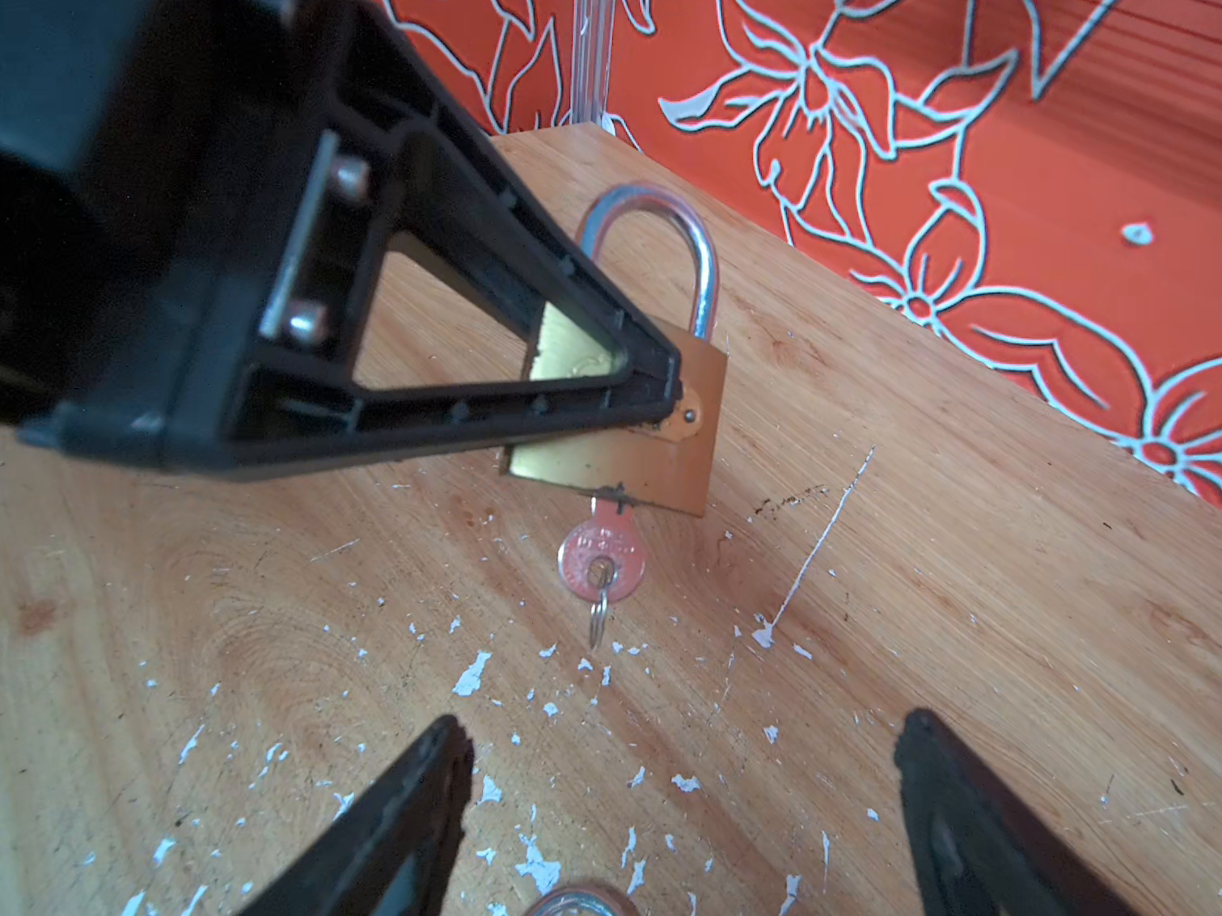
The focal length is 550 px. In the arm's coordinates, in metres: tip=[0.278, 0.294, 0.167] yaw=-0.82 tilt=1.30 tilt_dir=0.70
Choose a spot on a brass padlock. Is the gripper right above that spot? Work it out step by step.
Brass padlock: at (651, 462)
Going straight down, the gripper lands at: (605, 906)
Gap right in the image ≈ -0.008 m (measured parallel to the ground, though from here the point appears right of the landing spot)
Gap up in the image ≈ 0.049 m
Image right, in the arm's axes = (cos(yaw), sin(yaw)) = (cos(-0.82), sin(-0.82)) = (0.682, -0.731)
Image up, in the arm's axes = (-sin(yaw), cos(yaw)) = (0.731, 0.682)
Move = gap right × image right + gap up × image up = -0.008 × (0.682, -0.731) + 0.049 × (0.731, 0.682) = (0.030, 0.039) m
Target = tip + move = (0.278, 0.294) + (0.030, 0.039) = (0.308, 0.333) m
Distance to move = √(0.030² + 0.039²) = 0.049 m
Lined up (within 0.02 m)? 0.049 ≥ 0.02, so no
